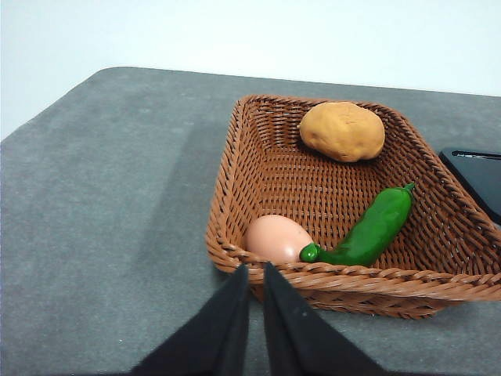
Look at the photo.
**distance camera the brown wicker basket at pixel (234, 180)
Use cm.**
27.5cm

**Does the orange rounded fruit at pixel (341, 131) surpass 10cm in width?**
no

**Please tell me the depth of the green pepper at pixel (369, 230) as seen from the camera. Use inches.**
10.8in

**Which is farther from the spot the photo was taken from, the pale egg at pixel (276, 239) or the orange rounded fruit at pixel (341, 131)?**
the orange rounded fruit

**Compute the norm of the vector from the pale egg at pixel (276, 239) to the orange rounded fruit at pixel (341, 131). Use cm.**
17.8cm

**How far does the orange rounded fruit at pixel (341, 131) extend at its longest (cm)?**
9.3cm

